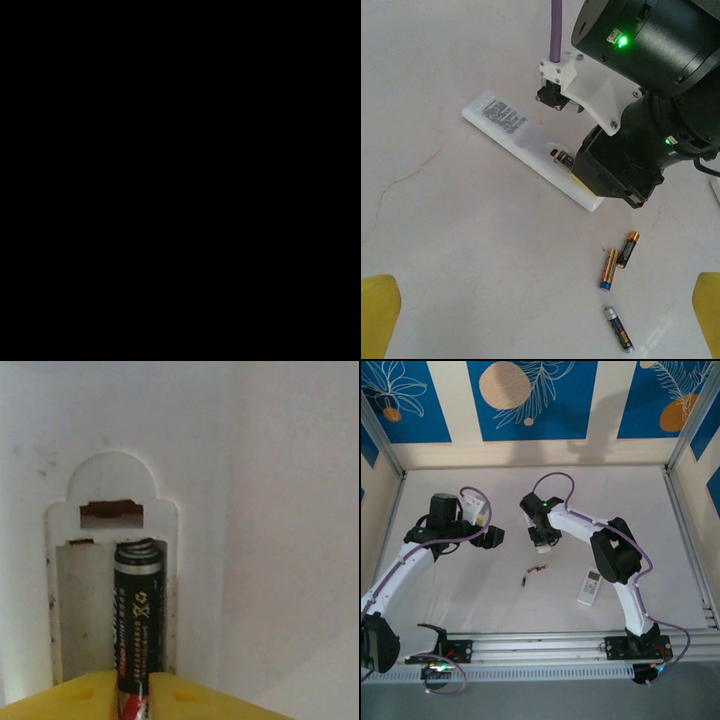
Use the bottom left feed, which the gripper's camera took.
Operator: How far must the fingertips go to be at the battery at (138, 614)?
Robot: 1.9 centimeters.
